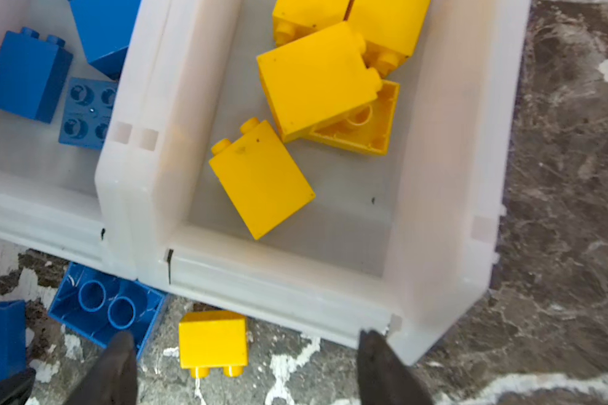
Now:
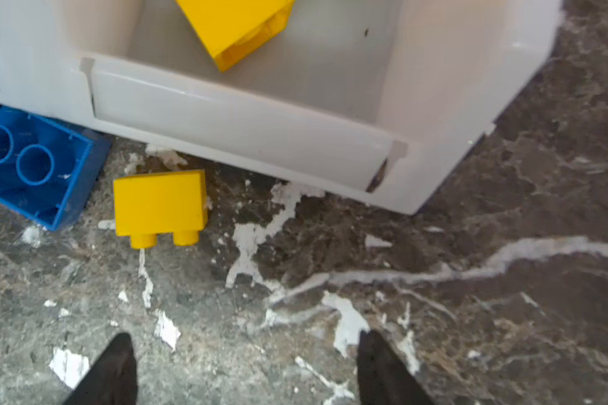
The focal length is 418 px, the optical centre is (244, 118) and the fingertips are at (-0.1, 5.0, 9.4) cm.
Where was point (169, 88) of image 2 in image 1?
[226, 271]
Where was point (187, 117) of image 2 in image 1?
[239, 288]
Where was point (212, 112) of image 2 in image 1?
[257, 287]
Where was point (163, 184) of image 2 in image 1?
[217, 327]
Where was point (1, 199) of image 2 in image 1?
[96, 339]
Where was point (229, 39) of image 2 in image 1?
[267, 227]
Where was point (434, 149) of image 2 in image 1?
[422, 326]
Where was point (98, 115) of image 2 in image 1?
[172, 282]
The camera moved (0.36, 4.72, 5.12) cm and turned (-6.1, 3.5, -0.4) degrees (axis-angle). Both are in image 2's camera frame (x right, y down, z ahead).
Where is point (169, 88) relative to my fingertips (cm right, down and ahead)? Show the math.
Match in image 1: (226, 271)
Lens distortion: small, but non-square pixels can throw off triangulation
Depth by eye: about 11.9 cm
Right of the camera = (x - centre x) * depth / focal length = (169 - 244) * 11.9 / 418 = -2.1 cm
Down from the camera = (y - centre y) * depth / focal length = (88 - 118) * 11.9 / 418 = -0.9 cm
From the fingertips = (right, down, depth) - fingertips = (-2.1, -0.9, 11.9) - (-0.1, 5.0, 9.4) = (-2.0, -5.9, 2.5) cm
If I closed now, would that point be between the fingertips? no
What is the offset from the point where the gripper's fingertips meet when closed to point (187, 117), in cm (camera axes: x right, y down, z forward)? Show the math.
Match in image 1: (239, 288)
Lens distortion: small, but non-square pixels can throw off triangulation
Depth by eye: about 12.3 cm
Right of the camera = (x - centre x) * depth / focal length = (187 - 244) * 12.3 / 418 = -1.7 cm
Down from the camera = (y - centre y) * depth / focal length = (117 - 118) * 12.3 / 418 = 0.0 cm
From the fingertips = (right, down, depth) - fingertips = (-1.7, 0.0, 12.3) - (-0.1, 5.0, 9.4) = (-1.6, -5.0, 2.9) cm
If I closed now, would that point be between the fingertips? no
